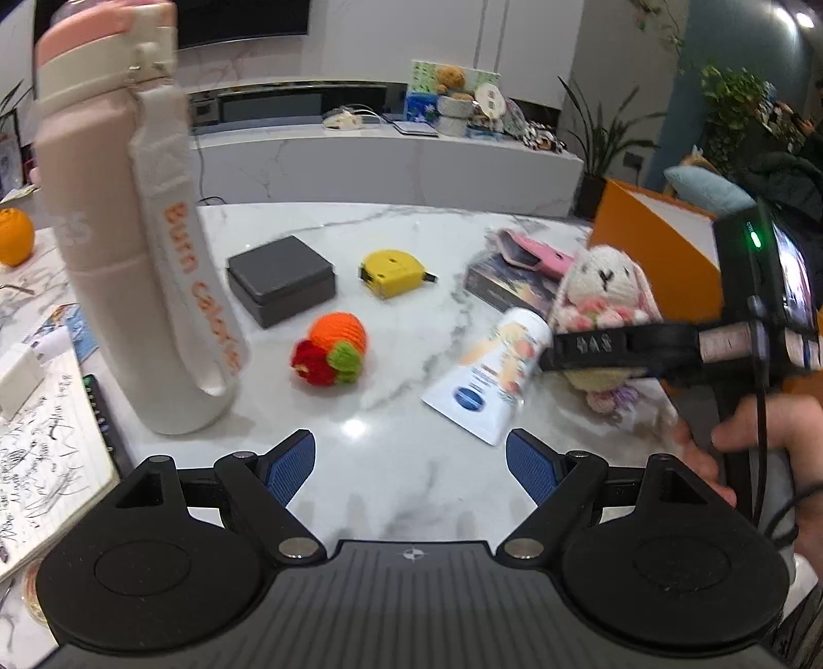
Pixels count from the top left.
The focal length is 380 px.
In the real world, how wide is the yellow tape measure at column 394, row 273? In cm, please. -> approx. 5.4cm
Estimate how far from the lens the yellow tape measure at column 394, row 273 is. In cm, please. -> approx. 32.5cm
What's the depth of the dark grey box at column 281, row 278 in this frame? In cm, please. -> approx. 27.9cm
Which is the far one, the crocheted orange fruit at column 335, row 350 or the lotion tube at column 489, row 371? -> the lotion tube
